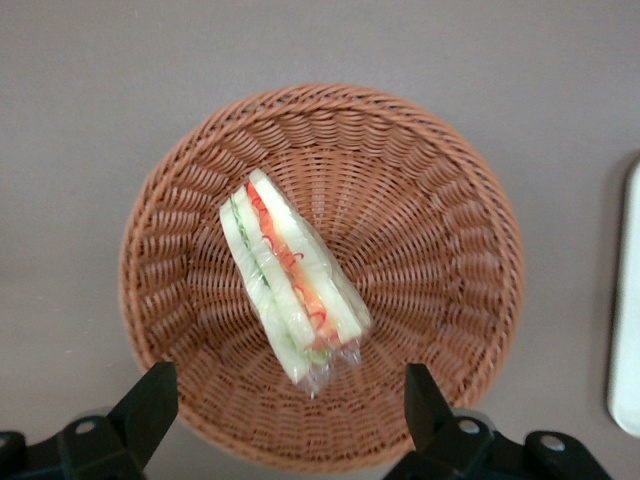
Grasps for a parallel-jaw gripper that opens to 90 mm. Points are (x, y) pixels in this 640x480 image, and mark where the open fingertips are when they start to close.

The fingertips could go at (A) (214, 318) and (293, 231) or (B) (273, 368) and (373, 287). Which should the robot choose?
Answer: B

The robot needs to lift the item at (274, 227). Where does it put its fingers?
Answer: [[256, 356], [353, 251]]

